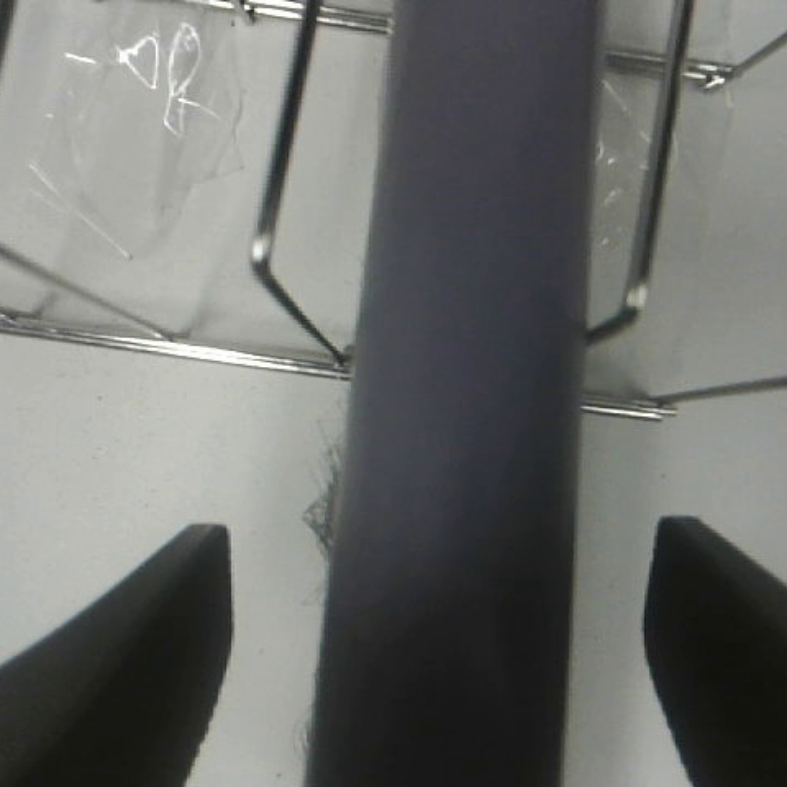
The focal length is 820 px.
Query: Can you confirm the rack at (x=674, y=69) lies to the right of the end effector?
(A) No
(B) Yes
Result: B
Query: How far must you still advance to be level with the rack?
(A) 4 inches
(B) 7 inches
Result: A
